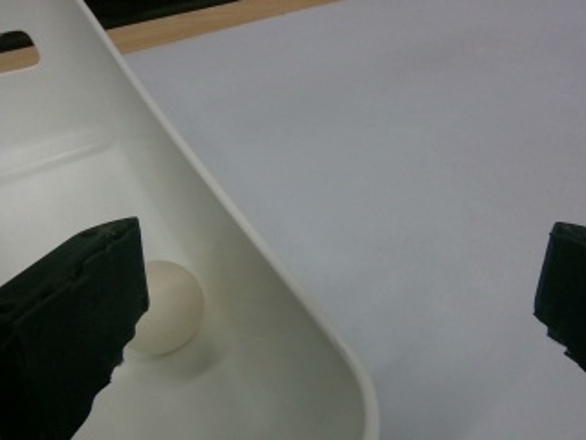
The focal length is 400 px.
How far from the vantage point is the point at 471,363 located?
0.189 metres

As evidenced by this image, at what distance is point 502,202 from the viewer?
26.0 centimetres

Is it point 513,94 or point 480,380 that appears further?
point 513,94

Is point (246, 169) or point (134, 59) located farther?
point (134, 59)

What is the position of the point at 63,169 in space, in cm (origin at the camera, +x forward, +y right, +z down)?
(26.1, -14.9, -3.3)

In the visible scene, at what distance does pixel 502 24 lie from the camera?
1.443 feet

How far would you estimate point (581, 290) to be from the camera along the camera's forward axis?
0.237 ft

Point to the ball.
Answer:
[171,307]

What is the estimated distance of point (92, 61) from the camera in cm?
23.5

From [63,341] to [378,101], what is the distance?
0.310 metres

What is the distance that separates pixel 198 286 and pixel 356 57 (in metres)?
0.278

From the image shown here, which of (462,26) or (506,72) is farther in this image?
(462,26)

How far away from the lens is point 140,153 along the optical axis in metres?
0.218

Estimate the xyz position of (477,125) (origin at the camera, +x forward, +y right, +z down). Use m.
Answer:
(0.315, 0.148, -0.076)

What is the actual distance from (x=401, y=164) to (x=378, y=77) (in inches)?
4.50

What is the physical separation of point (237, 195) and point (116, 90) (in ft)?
0.295

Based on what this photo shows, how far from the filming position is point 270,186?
26.1 centimetres

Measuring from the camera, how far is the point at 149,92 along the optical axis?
32.5 centimetres
